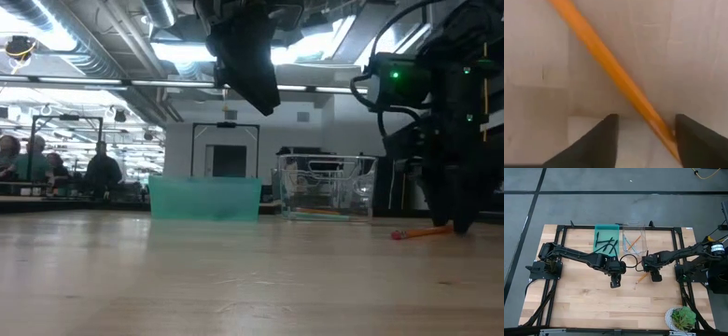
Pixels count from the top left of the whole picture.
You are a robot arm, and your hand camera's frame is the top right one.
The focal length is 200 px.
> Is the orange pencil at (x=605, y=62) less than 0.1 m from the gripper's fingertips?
yes
